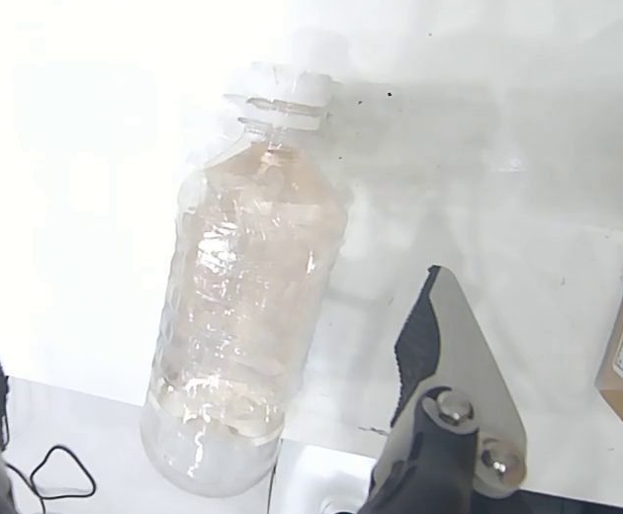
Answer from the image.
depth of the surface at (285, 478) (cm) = 65.3
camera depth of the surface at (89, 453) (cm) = 102.7
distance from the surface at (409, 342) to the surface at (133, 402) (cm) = 19.6
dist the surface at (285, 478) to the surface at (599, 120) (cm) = 58.6
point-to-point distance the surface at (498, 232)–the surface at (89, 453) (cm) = 110.2
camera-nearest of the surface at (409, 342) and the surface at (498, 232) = surface at (409, 342)
